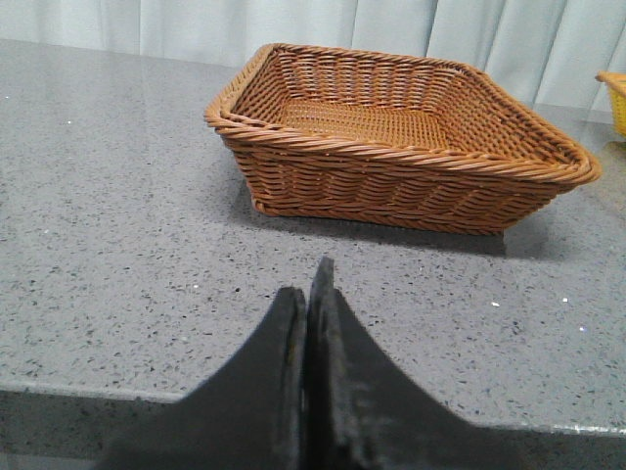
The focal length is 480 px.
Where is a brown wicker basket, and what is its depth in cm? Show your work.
Pixel: (391, 166)
Endpoints: (206, 122), (595, 159)
Apparent span = sqrt((595 - 206)^2 + (159 - 122)^2) = 391 px
Real span ≈ 23.3 cm
Distance from the camera = focal length * real span / apparent span = 480 * 23.3 / 391 = 28.6 cm
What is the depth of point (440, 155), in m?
0.267
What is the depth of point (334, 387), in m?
0.074
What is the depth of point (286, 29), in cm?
73.3
